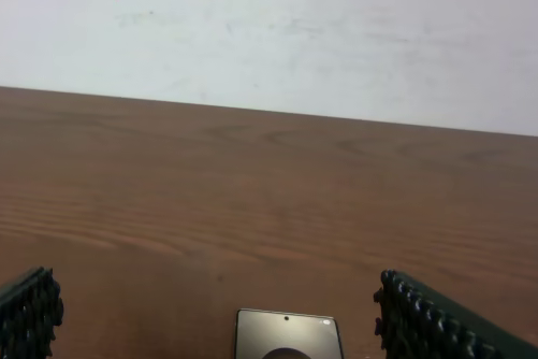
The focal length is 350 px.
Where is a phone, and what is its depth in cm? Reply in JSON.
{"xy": [275, 335], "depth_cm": 25.2}
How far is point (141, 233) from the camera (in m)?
0.339
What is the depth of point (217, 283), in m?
0.298
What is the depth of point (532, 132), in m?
0.623
